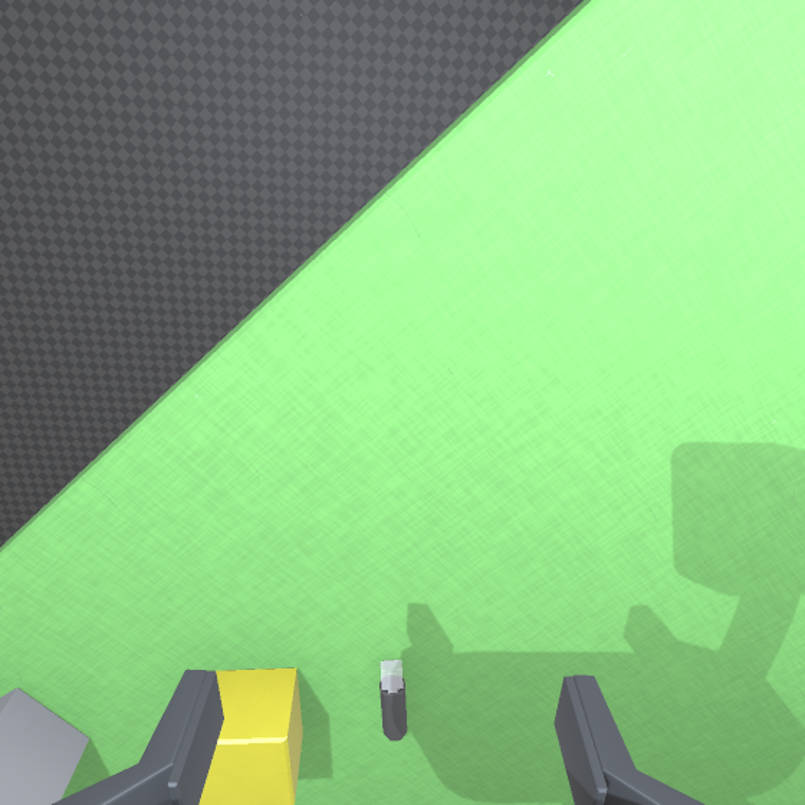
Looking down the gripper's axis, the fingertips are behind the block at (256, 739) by 3.3 in.
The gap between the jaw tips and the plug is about 7.8 in.
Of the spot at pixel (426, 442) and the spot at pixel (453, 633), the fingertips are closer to the spot at pixel (426, 442).
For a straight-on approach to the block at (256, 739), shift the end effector 2.6 in to the left and 5.7 in down.
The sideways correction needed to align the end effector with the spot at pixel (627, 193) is 3.5 in to the right.
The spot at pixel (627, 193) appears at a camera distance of 8.5 in.
